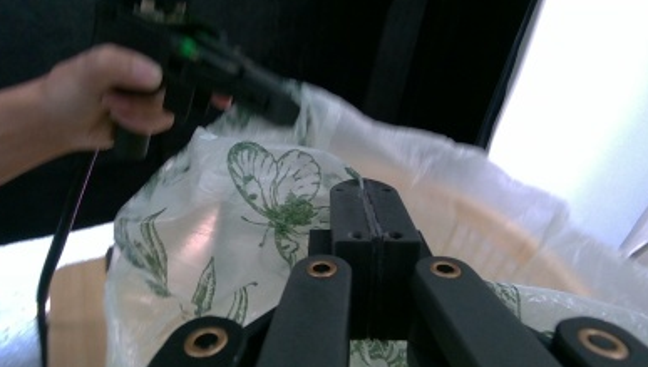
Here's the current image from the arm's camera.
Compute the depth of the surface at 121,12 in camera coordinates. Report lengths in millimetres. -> 212 millimetres
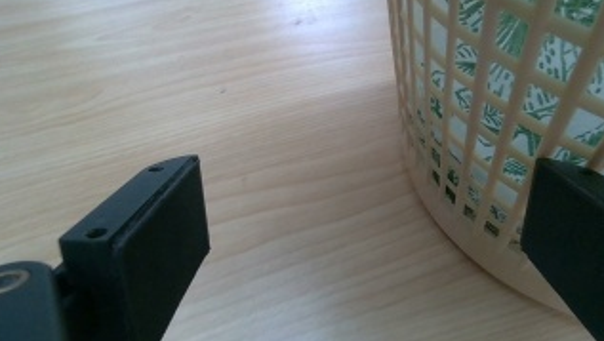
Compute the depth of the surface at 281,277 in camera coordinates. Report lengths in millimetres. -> 177 millimetres
